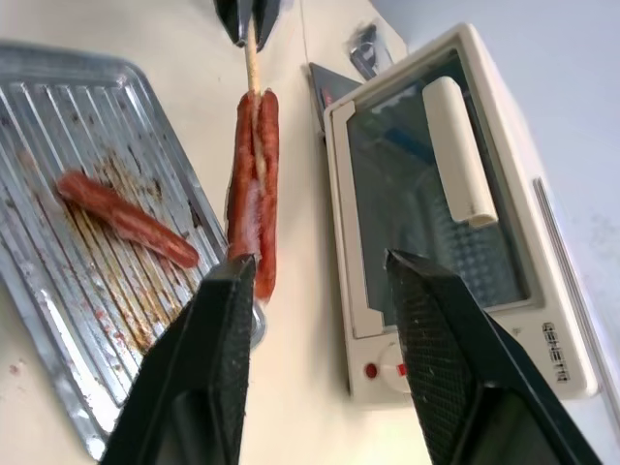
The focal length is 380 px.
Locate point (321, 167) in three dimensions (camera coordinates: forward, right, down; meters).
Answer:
(0.436, 0.020, -0.075)

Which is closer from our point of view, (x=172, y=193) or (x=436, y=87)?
(x=172, y=193)

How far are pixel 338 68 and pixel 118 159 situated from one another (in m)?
0.40

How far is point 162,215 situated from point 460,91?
27.2 centimetres

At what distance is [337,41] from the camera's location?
583 mm

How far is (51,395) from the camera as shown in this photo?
0.19 meters

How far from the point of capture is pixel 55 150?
0.22 metres

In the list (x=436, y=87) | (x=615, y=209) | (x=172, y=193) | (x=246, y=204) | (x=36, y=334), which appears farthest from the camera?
(x=615, y=209)

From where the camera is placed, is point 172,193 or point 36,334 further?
point 172,193

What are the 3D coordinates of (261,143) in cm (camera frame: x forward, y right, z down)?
(15.5, -1.7, -3.6)

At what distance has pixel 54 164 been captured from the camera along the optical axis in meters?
0.22

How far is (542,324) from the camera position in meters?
0.25

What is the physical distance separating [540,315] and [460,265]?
0.219 ft

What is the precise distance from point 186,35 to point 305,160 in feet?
0.54

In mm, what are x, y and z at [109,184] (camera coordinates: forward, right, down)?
(236, -120, -30)

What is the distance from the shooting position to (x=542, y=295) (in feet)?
0.83

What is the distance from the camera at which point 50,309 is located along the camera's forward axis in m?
0.19

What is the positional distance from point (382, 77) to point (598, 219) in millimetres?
422

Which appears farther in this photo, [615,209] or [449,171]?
[615,209]

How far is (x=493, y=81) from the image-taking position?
31.4 cm

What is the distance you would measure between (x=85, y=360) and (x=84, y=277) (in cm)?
4.5

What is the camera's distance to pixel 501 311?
0.27m

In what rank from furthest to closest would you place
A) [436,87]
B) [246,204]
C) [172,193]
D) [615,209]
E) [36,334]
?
[615,209] > [436,87] > [172,193] > [36,334] > [246,204]
